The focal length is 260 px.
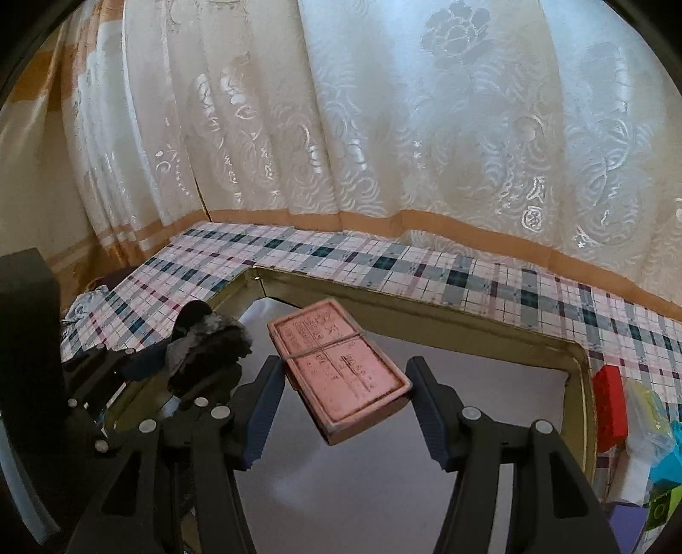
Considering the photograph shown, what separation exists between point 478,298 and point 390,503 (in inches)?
7.86

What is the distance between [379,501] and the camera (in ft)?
0.376

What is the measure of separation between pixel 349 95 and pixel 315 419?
0.286 metres

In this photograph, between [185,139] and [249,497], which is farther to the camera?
[185,139]

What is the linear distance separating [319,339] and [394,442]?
85mm

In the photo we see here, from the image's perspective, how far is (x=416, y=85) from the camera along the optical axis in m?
0.213

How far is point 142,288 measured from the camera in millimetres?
329

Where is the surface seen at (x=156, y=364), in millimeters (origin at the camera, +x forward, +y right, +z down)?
(142, -129, 48)

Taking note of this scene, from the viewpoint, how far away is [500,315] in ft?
0.711

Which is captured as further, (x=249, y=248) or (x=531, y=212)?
(x=249, y=248)

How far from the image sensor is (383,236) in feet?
1.111

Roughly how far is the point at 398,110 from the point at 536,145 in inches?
6.09

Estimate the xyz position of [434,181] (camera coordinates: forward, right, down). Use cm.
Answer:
(27.8, 10.8, -13.3)

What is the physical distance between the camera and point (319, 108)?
0.244 m

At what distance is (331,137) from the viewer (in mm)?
268

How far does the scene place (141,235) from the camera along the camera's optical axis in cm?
54.1

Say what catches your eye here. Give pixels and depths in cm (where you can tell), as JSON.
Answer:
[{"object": "patterned cream curtain", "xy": [384, 127], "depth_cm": 25.0}, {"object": "red block", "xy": [610, 404]}, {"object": "gold metal tin", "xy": [426, 317], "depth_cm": 18.2}, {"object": "flat pink box", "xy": [341, 370], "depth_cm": 11.1}]

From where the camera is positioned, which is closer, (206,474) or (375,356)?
(206,474)
